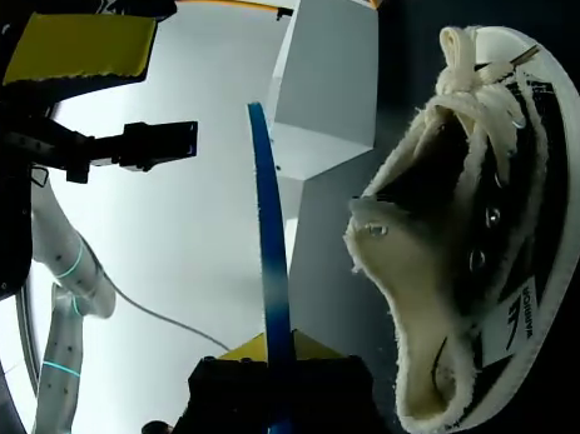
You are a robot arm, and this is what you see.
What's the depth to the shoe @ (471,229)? about 76 millimeters
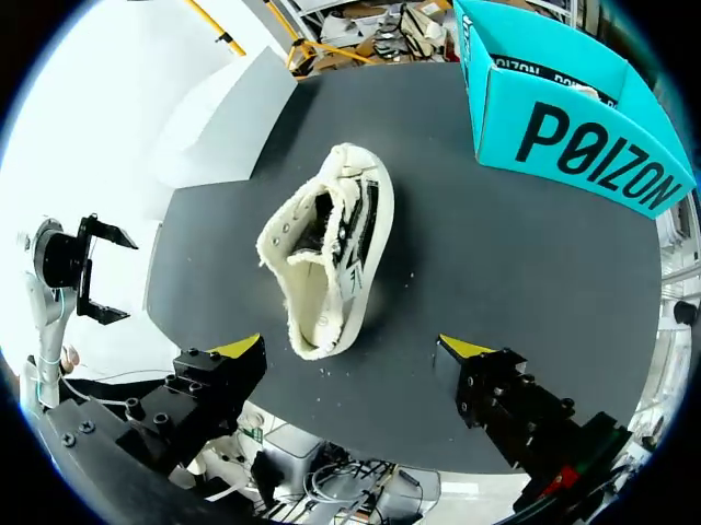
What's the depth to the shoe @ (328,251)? about 186 millimeters
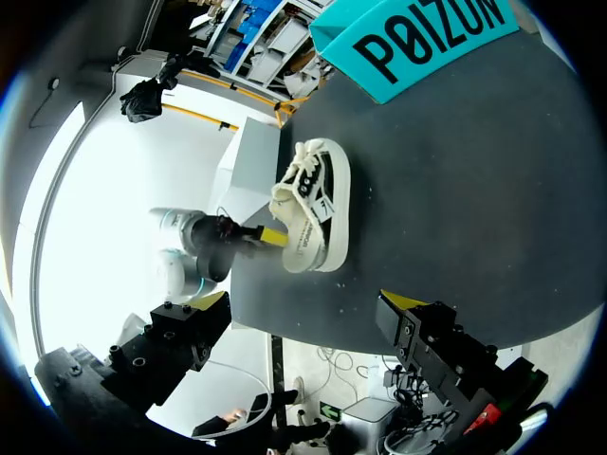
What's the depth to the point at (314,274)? about 374 millimeters
